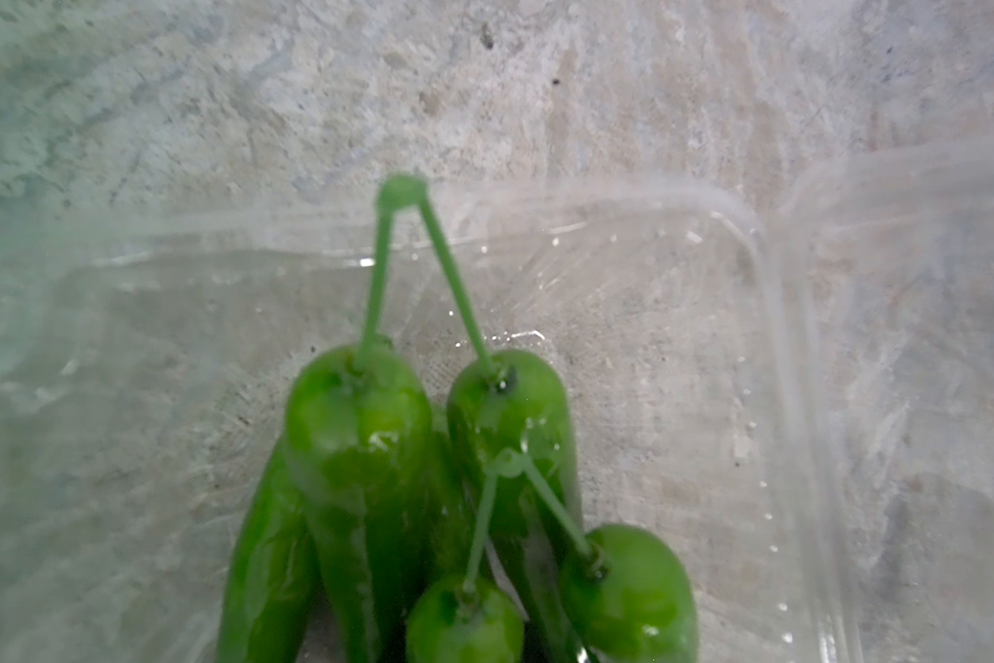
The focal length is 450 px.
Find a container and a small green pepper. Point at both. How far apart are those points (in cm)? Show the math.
Container: at (68, 377), depth ≈ 9.9 cm
Small green pepper: at (269, 595), depth ≈ 8.7 cm
Gap in the image plane ≈ 6.4 cm
Depth gap = 9.9 - 8.7 = 1.2 cm
Distance = √(gap in the image plane² + depth gap²) = √(6.4² + 1.2²) = 6.5 cm
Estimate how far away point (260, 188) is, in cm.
11.1
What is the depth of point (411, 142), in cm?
12.2
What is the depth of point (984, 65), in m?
0.18
